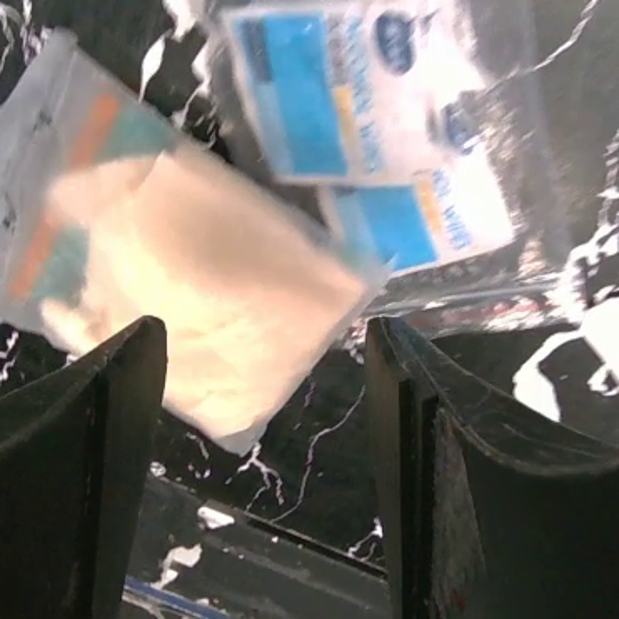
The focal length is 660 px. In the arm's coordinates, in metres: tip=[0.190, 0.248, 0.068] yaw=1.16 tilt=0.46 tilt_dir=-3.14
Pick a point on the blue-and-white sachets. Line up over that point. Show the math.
Blue-and-white sachets: at (366, 132)
Spot straight below the gripper: (293, 256)
Error right in the picture ~ 0.018 m
Error up in the picture ~ 0.036 m
Picture right, in the arm's axes = (cos(yaw), sin(yaw)) = (cos(1.16), sin(1.16)) = (0.399, 0.917)
Picture up, in the arm's axes = (-sin(yaw), cos(yaw)) = (-0.917, 0.399)
Move = error right * picture right + error up * picture up = 0.018 * (0.399, 0.917) + 0.036 * (-0.917, 0.399) = (-0.026, 0.031) m
New position = tip + move = (0.190, 0.248) + (-0.026, 0.031) = (0.164, 0.279) m
Distance to move = sqrt((-0.026)**2 + 0.031**2) = 0.040 m
Lined up before moving (within 0.02 m)? 0.040 >= 0.02, so no
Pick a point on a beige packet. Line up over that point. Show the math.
Beige packet: at (166, 282)
Spot straight below the gripper: (293, 256)
Error right in the picture ~ -0.037 m
Error up in the picture ~ -0.012 m
Picture right, in the arm's axes = (cos(yaw), sin(yaw)) = (cos(1.16), sin(1.16)) = (0.399, 0.917)
Picture up, in the arm's axes = (-sin(yaw), cos(yaw)) = (-0.917, 0.399)
Move = error right * picture right + error up * picture up = -0.037 * (0.399, 0.917) + (-0.012) * (-0.917, 0.399) = (-0.004, -0.039) m
New position = tip + move = (0.190, 0.248) + (-0.004, -0.039) = (0.186, 0.209) m
Distance to move = sqrt((-0.004)**2 + (-0.039)**2) = 0.039 m
Lined up before moving (within 0.02 m)? 0.039 >= 0.02, so no
